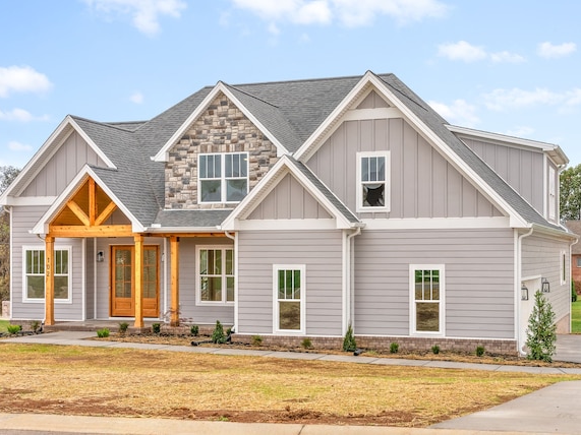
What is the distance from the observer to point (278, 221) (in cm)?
2186

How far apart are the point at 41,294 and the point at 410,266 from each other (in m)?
12.4

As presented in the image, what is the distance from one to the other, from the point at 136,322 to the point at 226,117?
656cm

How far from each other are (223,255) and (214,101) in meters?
4.67

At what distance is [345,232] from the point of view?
21.2 metres

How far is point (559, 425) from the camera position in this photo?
33.0 feet

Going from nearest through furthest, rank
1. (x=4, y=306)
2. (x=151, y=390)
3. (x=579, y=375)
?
(x=151, y=390) → (x=579, y=375) → (x=4, y=306)

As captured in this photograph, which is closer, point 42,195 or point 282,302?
point 282,302

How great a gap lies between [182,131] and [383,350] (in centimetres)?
882

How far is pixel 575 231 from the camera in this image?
2703 inches

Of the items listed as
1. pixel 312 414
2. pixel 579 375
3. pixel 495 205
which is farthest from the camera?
pixel 495 205

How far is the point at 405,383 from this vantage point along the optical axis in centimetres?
1393

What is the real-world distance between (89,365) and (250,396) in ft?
22.6

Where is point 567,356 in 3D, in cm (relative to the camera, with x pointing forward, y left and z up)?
(2147, -719, -361)

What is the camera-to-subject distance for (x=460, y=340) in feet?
68.5

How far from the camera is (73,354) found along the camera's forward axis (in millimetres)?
20260

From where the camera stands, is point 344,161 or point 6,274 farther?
point 6,274

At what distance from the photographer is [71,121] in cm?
2590

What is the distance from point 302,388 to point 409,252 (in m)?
8.90

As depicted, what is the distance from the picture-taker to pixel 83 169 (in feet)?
78.9

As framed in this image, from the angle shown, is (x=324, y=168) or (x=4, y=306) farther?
(x=4, y=306)

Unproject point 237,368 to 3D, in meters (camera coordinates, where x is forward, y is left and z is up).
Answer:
(17.50, 1.12, -3.20)

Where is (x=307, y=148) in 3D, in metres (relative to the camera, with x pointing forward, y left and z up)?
(22.47, -0.47, 1.87)
